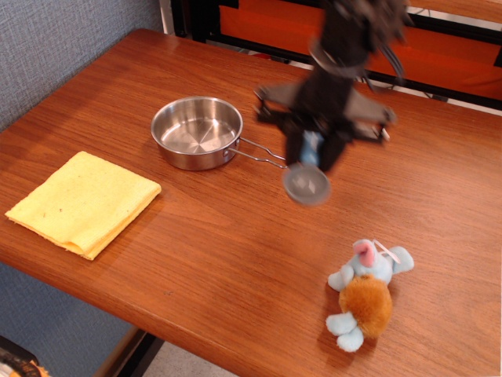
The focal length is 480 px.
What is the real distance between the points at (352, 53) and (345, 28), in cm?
1.6
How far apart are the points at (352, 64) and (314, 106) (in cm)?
4.7
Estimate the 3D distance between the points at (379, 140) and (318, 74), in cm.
8.0
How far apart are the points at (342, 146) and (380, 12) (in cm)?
11.6
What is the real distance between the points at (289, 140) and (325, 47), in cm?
8.2
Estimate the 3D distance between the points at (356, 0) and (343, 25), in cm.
1.7
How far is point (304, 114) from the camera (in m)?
0.36
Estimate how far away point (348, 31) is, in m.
0.28
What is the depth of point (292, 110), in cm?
35.0
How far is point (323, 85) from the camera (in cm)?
31.6
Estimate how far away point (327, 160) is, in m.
0.37
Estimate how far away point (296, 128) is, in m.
0.35
